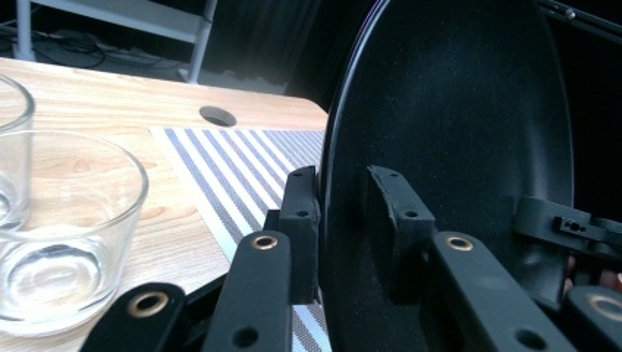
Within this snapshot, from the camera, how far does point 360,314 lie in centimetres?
10.1

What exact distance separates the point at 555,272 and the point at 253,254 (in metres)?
0.227

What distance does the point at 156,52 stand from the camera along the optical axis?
1.948 meters

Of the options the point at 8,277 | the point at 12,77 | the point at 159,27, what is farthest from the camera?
the point at 159,27

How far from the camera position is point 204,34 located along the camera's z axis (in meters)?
1.733

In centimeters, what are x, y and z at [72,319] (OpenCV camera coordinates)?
(-12.7, 7.5, 16.8)

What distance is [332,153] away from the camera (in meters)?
0.095

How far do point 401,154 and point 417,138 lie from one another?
1.7 centimetres

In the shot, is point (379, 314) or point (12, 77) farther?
point (12, 77)

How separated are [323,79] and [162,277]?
4.582 ft

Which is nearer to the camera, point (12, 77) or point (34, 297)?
point (34, 297)

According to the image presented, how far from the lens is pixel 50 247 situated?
0.414ft

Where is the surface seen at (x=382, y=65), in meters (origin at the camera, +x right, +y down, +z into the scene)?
(0.027, -0.044, 0.125)

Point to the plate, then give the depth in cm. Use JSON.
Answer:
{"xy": [455, 132], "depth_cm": 17.2}

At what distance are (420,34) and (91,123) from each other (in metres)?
0.307

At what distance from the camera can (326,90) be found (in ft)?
5.051

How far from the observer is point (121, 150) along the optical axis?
0.174 metres

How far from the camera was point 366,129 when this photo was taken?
0.398 ft
